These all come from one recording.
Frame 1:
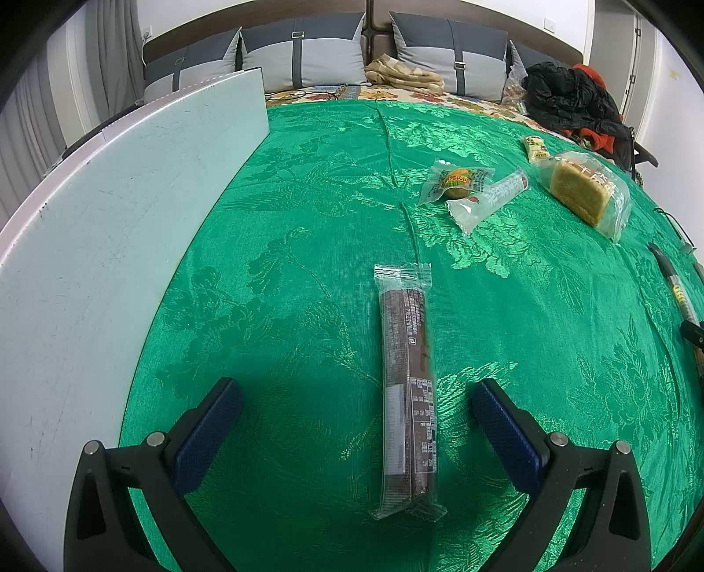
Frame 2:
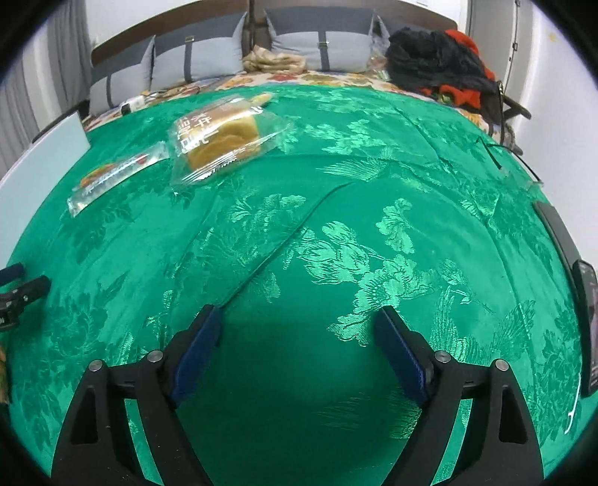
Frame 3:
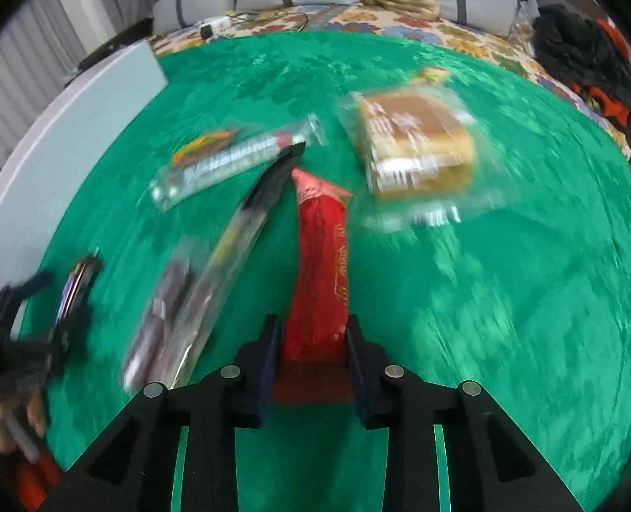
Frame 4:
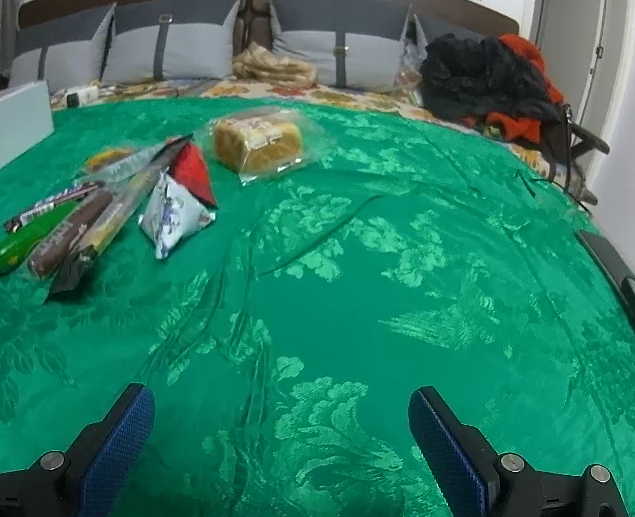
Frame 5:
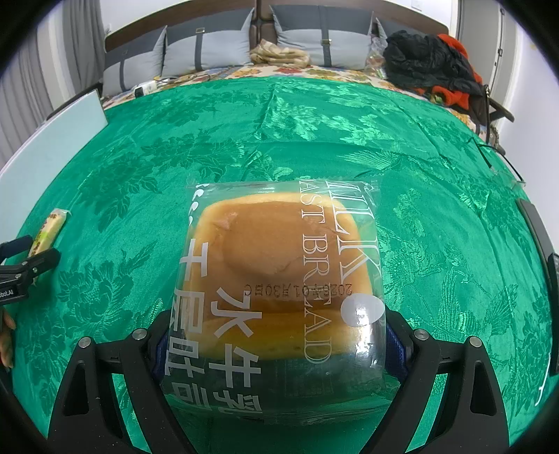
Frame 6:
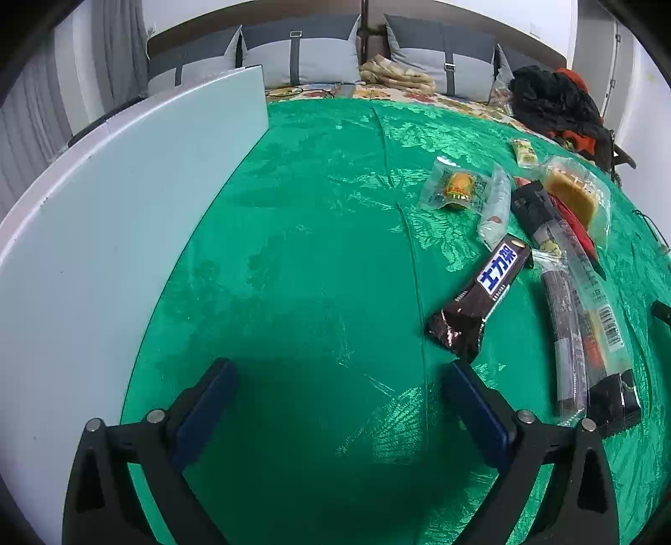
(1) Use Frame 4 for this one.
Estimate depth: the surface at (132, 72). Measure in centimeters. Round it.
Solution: around 112 cm
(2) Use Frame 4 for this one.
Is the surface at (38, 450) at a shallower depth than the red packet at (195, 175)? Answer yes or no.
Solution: yes
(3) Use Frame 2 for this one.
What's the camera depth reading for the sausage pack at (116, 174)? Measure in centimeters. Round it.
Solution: around 20 cm
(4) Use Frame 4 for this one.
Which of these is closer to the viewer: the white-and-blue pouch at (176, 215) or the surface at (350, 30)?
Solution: the white-and-blue pouch at (176, 215)
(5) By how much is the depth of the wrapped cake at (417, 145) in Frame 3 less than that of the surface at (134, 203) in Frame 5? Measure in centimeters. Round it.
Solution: 4 cm
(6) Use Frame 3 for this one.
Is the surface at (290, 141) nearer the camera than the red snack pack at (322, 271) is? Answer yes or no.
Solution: no
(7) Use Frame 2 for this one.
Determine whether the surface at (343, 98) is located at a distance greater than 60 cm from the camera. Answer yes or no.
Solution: no
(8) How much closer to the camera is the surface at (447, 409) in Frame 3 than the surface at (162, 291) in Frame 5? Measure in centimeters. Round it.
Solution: 6 cm
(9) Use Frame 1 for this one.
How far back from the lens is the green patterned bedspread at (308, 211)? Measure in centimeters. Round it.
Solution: around 19 cm
